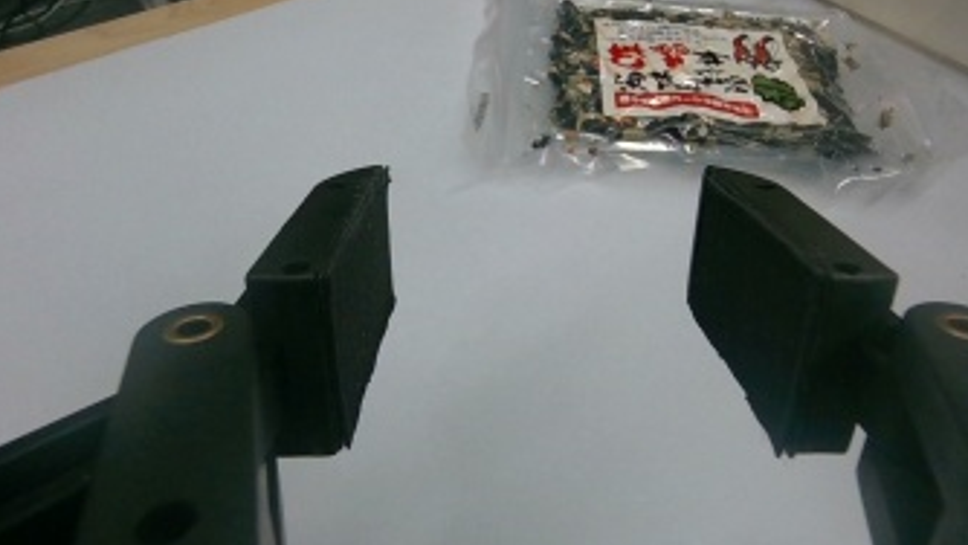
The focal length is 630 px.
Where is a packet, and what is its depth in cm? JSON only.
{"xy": [624, 79], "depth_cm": 35.4}
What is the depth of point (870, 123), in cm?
34.2
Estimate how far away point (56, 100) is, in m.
0.344
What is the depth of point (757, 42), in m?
0.391
